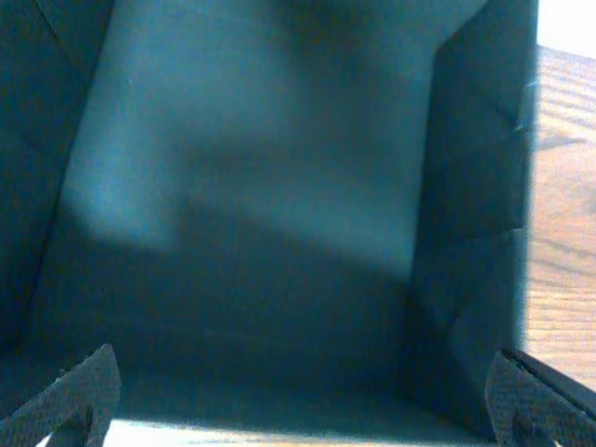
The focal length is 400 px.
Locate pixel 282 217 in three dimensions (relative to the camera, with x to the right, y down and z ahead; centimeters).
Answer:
(-0.8, -0.3, 20.4)

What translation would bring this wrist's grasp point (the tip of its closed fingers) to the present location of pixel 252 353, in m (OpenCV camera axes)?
(-0.021, 0.028, 0.096)

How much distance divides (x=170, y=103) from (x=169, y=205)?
0.051 m

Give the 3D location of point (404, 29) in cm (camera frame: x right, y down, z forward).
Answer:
(6.4, -11.7, 24.1)

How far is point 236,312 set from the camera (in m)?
0.192

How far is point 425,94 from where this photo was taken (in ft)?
0.781

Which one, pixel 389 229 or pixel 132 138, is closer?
pixel 132 138

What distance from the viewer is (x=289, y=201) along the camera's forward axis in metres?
0.206

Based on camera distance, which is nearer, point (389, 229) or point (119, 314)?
point (119, 314)

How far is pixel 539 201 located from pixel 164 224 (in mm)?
223

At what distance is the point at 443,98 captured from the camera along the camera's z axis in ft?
0.727

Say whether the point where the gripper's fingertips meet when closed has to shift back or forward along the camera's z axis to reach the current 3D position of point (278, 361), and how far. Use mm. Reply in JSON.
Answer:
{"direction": "forward", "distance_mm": 99}

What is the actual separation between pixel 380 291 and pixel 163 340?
11.0 centimetres

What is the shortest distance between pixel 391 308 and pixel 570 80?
0.679 ft

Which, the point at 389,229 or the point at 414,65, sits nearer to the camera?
the point at 389,229

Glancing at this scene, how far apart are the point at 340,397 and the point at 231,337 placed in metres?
0.058

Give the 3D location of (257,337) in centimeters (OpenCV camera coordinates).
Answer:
(-1.9, 5.4, 19.3)

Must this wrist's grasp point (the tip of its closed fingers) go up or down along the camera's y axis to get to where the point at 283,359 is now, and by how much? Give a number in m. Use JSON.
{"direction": "down", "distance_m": 0.032}

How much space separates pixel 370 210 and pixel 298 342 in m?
0.078

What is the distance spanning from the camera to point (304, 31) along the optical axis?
22.4 cm

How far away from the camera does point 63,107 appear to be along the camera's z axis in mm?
169

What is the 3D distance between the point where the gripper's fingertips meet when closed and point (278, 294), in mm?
103

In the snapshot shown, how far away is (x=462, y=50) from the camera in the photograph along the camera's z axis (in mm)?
213

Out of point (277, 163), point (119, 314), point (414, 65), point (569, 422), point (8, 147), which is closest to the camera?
point (569, 422)

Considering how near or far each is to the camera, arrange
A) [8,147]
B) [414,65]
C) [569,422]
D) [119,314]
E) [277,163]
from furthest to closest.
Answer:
1. [414,65]
2. [277,163]
3. [119,314]
4. [8,147]
5. [569,422]

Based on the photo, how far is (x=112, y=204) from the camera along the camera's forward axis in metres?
0.185

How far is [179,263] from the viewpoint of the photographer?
18.8 cm
